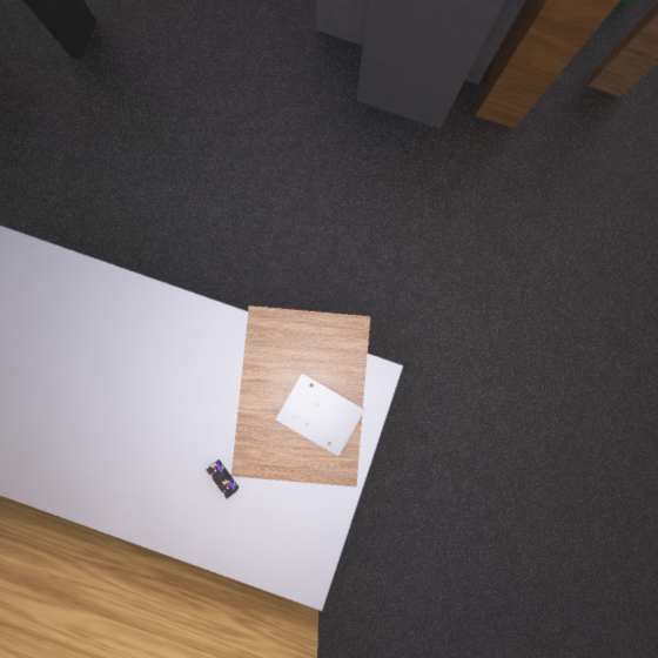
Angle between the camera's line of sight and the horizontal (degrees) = 86
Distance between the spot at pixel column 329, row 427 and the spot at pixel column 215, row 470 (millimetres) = 294
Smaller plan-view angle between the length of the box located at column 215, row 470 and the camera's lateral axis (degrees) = 53
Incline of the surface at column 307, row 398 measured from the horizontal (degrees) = 0
